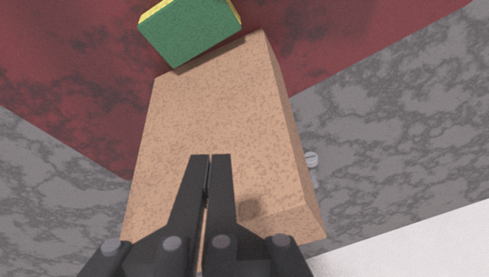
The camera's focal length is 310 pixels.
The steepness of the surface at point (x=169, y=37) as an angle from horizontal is 0°.
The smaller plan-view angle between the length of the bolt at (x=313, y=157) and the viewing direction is 11°.
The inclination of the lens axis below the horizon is 44°.
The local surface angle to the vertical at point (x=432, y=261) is 0°.
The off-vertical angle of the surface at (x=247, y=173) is 0°.
